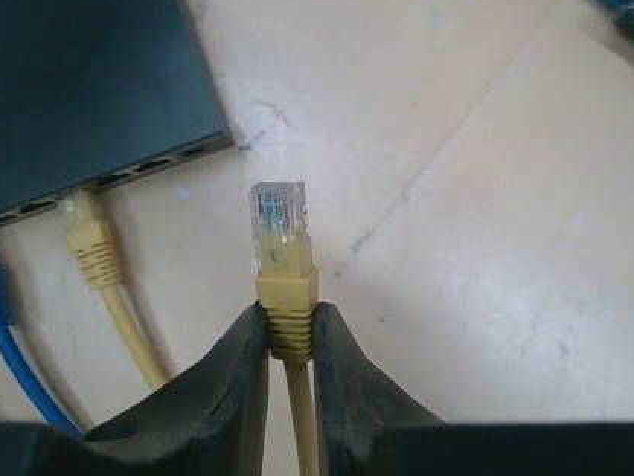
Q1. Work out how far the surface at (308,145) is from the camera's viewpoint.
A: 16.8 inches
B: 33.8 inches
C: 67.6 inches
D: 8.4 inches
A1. D

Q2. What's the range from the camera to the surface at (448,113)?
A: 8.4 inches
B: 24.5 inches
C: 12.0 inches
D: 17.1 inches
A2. A

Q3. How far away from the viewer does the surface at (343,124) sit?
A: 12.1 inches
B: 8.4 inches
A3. B

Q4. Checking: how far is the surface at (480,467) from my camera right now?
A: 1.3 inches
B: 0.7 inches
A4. A

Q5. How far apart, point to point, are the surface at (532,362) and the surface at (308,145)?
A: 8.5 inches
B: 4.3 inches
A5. B

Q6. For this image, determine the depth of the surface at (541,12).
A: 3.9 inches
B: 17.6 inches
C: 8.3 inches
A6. C

